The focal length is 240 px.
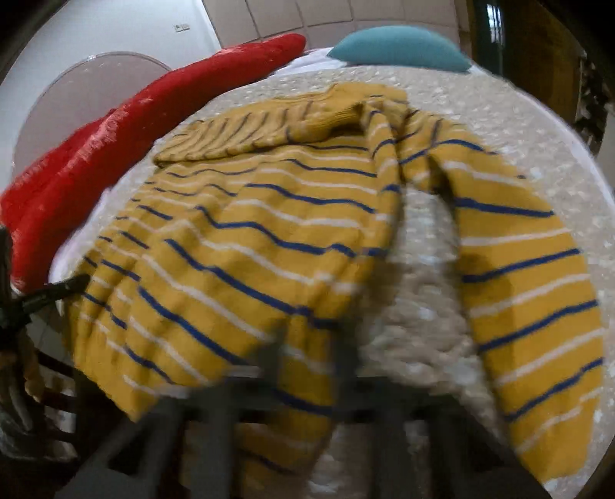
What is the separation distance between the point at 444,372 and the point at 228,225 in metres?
0.170

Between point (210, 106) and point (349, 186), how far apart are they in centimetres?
59.3

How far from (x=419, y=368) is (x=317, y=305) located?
0.068 metres

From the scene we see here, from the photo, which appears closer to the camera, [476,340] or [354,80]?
[476,340]

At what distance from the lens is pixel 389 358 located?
11.8 centimetres

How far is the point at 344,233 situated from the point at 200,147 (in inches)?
10.75

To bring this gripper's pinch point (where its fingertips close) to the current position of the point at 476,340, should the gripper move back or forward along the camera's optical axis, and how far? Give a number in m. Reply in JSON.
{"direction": "back", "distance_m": 0.028}

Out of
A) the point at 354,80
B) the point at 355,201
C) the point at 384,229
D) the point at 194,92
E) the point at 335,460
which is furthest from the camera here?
the point at 194,92

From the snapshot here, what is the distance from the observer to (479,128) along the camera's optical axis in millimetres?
219

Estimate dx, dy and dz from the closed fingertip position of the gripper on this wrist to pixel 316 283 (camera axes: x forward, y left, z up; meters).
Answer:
(-0.003, -0.005, 0.025)

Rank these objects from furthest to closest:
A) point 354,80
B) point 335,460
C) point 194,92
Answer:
point 194,92 > point 354,80 > point 335,460

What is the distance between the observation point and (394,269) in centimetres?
14.0

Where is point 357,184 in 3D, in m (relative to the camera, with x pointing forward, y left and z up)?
(0.176, -0.042, 0.062)

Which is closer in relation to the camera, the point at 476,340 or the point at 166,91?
the point at 476,340

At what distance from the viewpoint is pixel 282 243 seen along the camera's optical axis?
0.153 meters

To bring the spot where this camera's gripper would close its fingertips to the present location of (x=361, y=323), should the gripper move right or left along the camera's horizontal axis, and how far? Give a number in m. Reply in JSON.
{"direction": "right", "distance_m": 0.031}

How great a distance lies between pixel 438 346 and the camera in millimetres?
111

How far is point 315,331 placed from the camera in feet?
0.394

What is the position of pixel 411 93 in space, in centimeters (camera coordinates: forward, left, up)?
(30.8, -18.9, 30.0)

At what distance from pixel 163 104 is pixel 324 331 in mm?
684

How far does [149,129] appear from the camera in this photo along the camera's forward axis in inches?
17.57

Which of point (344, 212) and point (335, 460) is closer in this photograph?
point (335, 460)

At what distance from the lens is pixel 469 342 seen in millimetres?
105

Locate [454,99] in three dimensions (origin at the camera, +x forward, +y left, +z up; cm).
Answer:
(28.2, -26.5, 29.0)

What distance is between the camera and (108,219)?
32.5 centimetres

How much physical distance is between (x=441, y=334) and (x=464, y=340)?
1.5 cm

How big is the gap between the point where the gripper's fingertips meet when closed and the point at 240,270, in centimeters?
5.1
